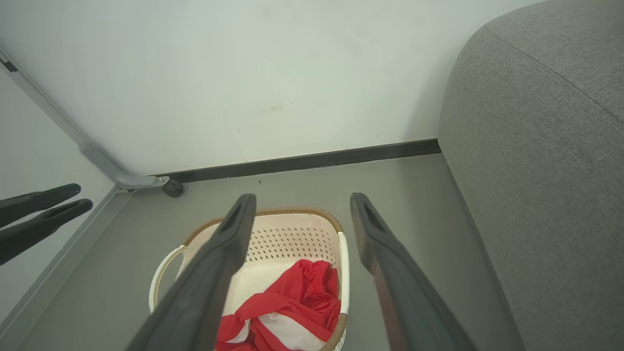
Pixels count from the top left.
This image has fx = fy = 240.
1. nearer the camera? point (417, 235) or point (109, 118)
point (417, 235)
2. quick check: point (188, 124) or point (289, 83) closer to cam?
point (289, 83)
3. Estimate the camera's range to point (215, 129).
66.1 centimetres
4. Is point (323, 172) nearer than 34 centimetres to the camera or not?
no
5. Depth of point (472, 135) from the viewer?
34.6 centimetres
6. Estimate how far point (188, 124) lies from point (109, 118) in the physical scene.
24.7 centimetres
